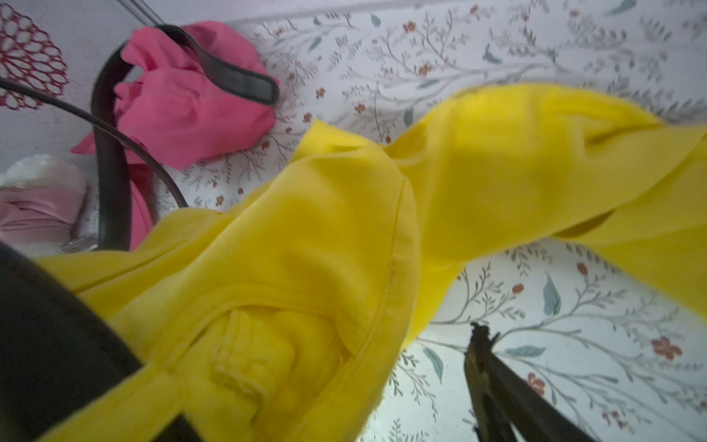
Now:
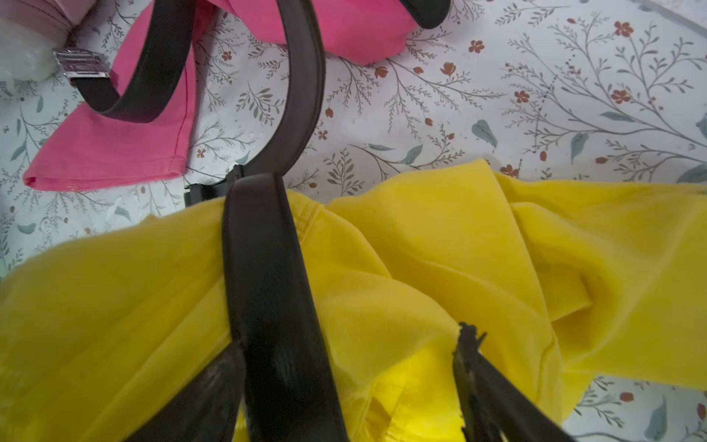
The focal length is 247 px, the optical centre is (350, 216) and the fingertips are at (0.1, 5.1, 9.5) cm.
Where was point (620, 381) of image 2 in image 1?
[507, 278]
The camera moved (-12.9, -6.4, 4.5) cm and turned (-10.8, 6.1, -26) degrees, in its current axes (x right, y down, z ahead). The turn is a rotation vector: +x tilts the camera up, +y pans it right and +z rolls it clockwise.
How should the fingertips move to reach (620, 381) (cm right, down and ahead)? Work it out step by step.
Same point in image 1: (507, 278)
Lens distortion: small
Without the rotation = (507, 278) rotated by (10.8, -6.1, 26) degrees = (438, 280)
Parallax in x = 438 − 620 = -182 px
Pixels from centre = 438 − 350 = 88 px
Depth = (focal length × move right − pixels from centre × move ahead) ÷ parallax = (247 × (-12.9) − 88 × 4.5) ÷ (-182) = (-3186.3 − 396) ÷ (-182) = -3582.3 ÷ (-182) = 19.7 cm
Right of the camera ≈ 21.5 cm
Down from the camera ≈ 12.3 cm
From the fingertips = (right, down, depth) − fingertips = (21.5, 12.3, 19.7) − (0.1, 5.1, 9.5) = (21.4, 7.2, 10.2) cm
Would the fingertips close on that exact spot? no
